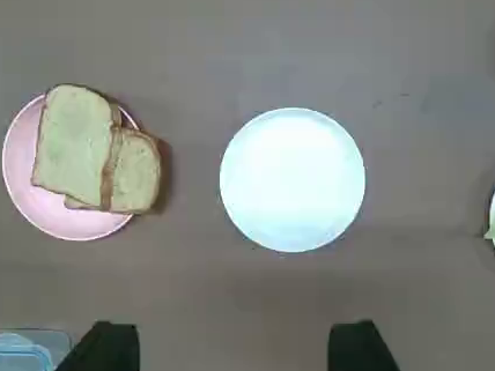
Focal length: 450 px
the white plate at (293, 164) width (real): 185 millimeters.
